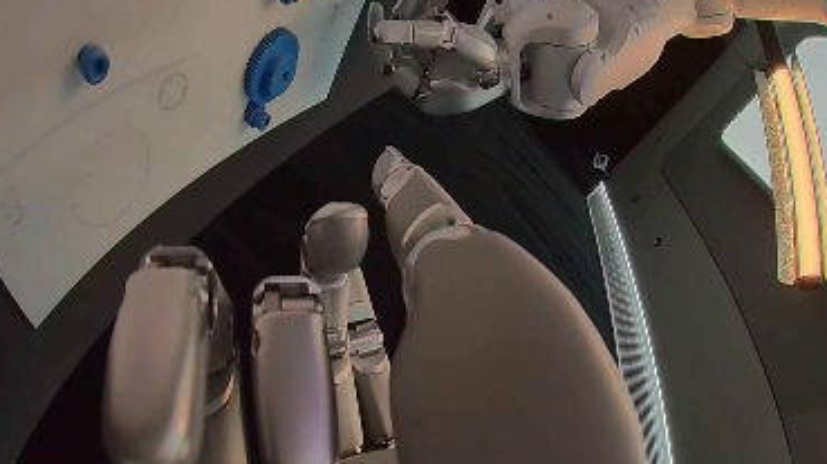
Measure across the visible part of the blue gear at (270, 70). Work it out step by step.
True span ≈ 5.6 cm
Edge pixels: (255, 101), (289, 33)
Apparent span = √((289 - 255)² + (101 - 33)²) = 76 px
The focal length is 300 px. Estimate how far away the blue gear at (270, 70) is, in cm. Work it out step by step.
Distance = focal length × true span / apparent span = 300 × 5.6 / 76 = 22.1 cm
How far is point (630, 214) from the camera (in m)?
2.18
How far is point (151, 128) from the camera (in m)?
0.15
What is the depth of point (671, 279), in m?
1.56
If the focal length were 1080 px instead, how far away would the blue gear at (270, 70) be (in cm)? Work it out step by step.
Distance = focal length × true span / apparent span = 1080 × 5.6 / 76 = 79.6 cm
